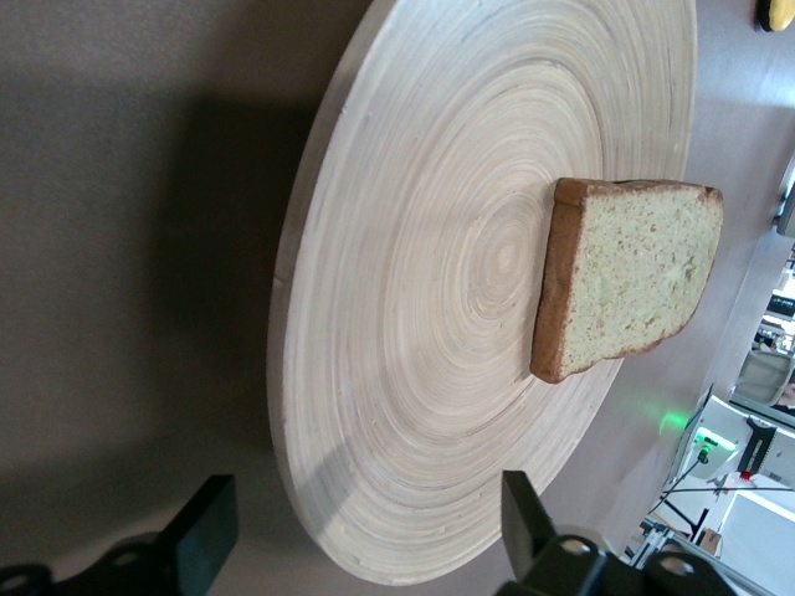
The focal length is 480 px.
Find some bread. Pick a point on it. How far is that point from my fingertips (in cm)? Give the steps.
Where the fingertips would meet: pixel (371, 485), depth ≈ 16.4 cm
Bread: pixel (634, 245), depth ≈ 27.6 cm
Ahead = object depth - fingertip depth = 27.6 - 16.4 = 11.2 cm
Right of the fingertips ≈ 14.4 cm
Down from the fingertips ≈ -9.6 cm
Distance = sqrt(ahead^2 + right^2 + down^2) = sqrt(11.2^2 + 14.4^2 + (-9.6)^2) = 20.6 cm
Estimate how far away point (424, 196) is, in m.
0.18
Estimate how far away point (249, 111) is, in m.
0.14
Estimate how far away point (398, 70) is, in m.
0.12
